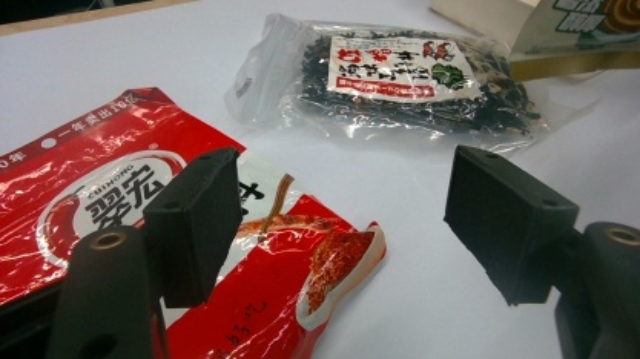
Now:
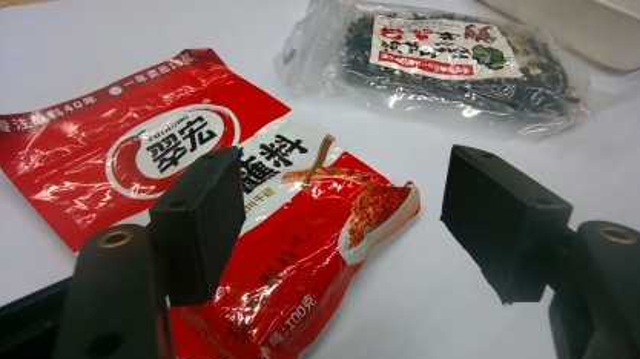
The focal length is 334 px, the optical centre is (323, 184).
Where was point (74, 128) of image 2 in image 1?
[1, 191]
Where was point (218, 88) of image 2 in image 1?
[167, 129]
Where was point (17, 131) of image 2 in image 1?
out of view
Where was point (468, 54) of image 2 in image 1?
[428, 74]
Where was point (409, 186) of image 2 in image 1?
[372, 229]
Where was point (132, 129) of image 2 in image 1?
[68, 187]
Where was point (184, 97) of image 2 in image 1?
[129, 143]
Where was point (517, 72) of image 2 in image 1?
[478, 91]
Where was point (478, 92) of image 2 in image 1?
[440, 115]
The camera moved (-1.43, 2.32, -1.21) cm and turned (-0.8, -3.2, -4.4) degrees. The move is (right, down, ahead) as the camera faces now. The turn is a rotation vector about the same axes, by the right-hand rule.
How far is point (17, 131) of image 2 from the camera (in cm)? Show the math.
Match in image 1: out of view, so can't triangulate
Depth by eye ≈ 18.9 cm
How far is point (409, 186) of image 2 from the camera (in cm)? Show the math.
Match in image 1: (372, 229)
Lens distortion: small
Without the rotation = (372, 229) rotated by (0.8, 3.2, 4.4) degrees = (388, 229)
Parallax in y = 229 - 186 = 43 px
Pixels from centre = 229 - 184 = 45 px
Depth = (focal length * move down - pixels from centre * move ahead) / parallax = (334 * 2.32 - 45 * (-1.21)) / 43 = (774.88 - (-54.45)) / 43 = 829.33 / 43 = 19.3 cm
